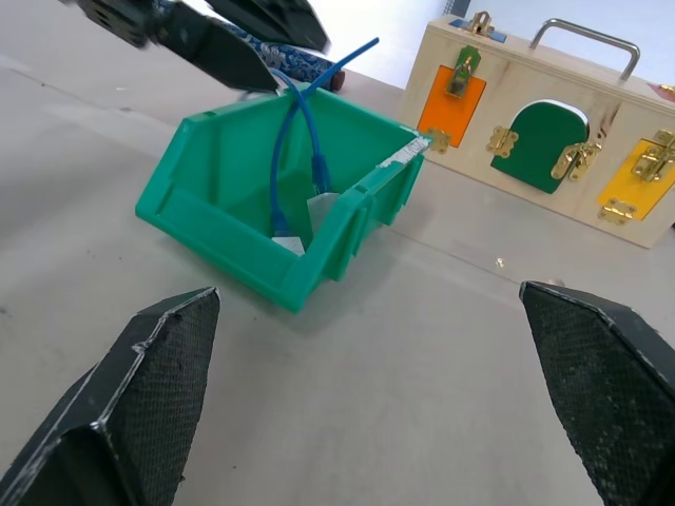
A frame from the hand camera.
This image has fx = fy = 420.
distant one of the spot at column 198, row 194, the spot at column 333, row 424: the spot at column 198, row 194
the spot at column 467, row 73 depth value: 0.40 metres
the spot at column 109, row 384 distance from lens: 0.06 metres
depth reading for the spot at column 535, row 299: 0.09 metres
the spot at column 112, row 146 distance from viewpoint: 0.34 metres
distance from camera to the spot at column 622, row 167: 0.39 metres
